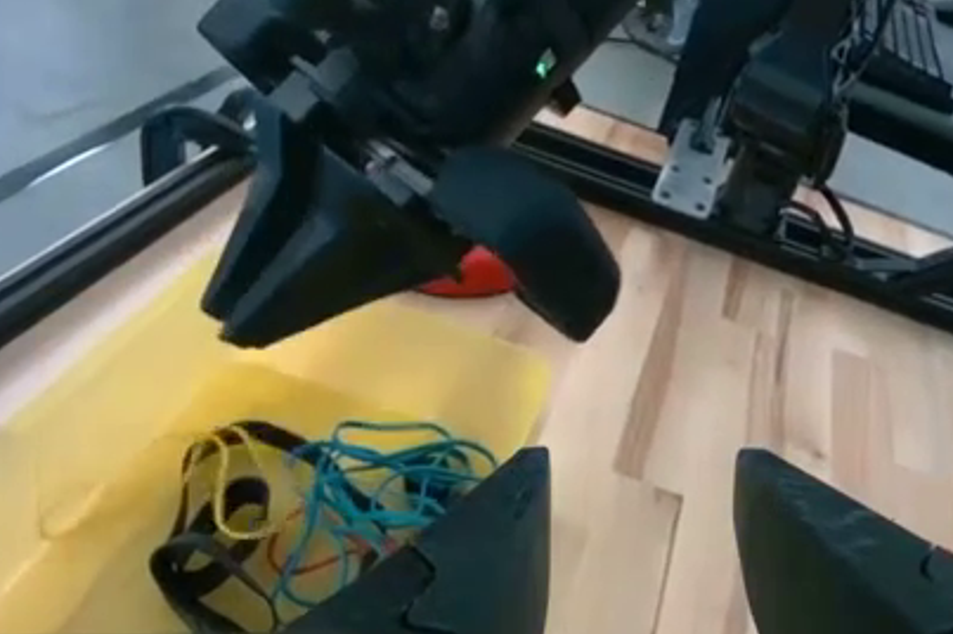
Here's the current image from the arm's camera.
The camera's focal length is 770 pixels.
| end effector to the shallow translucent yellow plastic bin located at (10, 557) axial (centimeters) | 16.0 |
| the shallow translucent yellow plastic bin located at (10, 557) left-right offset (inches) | left by 9.4 |
